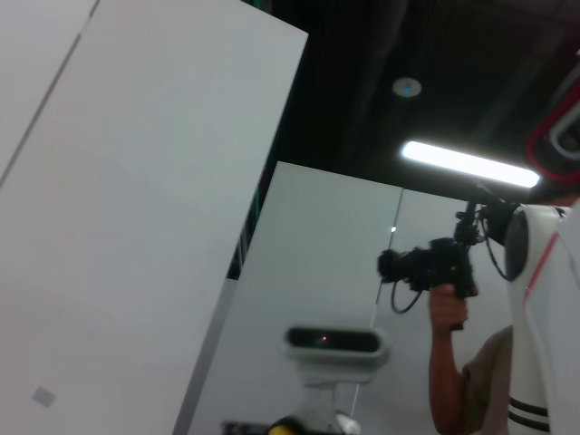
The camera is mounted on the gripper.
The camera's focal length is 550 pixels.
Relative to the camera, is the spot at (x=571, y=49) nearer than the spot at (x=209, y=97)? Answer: no
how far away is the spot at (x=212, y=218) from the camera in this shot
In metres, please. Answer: 0.97
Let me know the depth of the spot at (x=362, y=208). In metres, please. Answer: 1.57
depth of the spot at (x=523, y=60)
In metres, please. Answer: 3.27
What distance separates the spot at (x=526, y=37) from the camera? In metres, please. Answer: 3.14
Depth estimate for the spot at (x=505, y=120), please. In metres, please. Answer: 3.71
